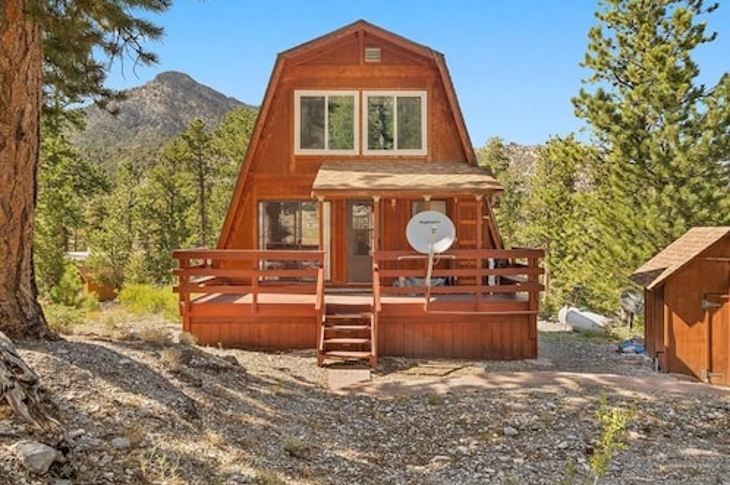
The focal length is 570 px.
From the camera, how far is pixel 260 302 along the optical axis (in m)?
12.0

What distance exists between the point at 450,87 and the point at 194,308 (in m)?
8.37

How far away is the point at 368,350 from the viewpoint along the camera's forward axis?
1107 centimetres

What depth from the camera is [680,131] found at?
1948 centimetres

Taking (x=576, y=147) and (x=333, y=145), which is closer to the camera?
(x=333, y=145)

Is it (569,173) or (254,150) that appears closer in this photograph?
(254,150)

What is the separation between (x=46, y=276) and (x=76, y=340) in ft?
66.0

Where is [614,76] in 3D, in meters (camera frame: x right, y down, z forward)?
(9.31, -6.17, 21.03)

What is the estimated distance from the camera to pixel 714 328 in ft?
35.6

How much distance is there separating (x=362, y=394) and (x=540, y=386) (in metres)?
2.71

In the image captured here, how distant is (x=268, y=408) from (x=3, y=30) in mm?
5607

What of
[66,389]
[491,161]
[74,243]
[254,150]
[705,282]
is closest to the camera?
[66,389]

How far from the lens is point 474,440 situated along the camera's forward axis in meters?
6.75

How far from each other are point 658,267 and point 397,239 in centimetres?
608

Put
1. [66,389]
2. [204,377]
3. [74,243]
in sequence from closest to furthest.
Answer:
[66,389] < [204,377] < [74,243]

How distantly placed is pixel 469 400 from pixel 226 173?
25.8 m

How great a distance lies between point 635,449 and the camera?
256 inches

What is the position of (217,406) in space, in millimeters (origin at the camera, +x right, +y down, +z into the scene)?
(-1694, 1886, 6720)

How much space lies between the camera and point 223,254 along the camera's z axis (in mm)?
12065

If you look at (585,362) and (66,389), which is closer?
(66,389)

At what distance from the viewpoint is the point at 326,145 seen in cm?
1532

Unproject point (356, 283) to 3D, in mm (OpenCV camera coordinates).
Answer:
(-201, 1047, 14828)

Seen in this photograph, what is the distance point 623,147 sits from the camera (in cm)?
2046
